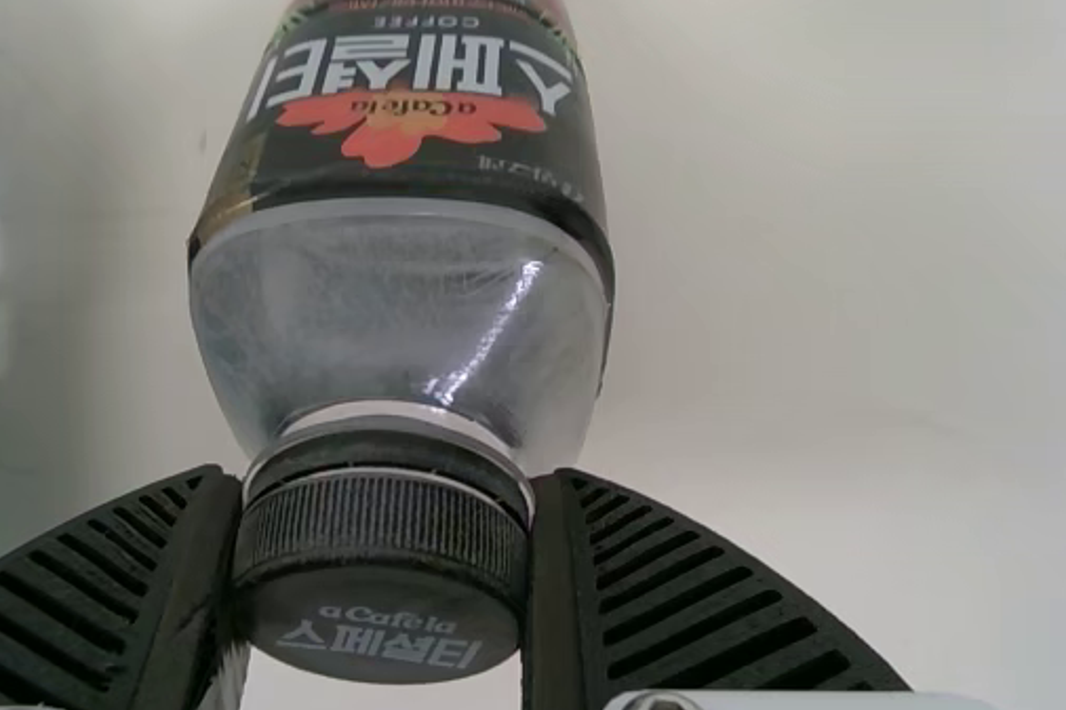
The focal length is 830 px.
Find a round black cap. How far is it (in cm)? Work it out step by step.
Location: (373, 576)
Endpoints: (234, 574), (525, 574)
Apparent span = 525 - 234 = 291 px
Real span ≈ 3.6 cm
Distance from the camera = focal length · real span / apparent span = 830 · 3.6 / 291 = 10.3 cm
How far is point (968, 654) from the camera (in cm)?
19.6
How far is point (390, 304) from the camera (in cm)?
11.3
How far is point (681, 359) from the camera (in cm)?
21.3
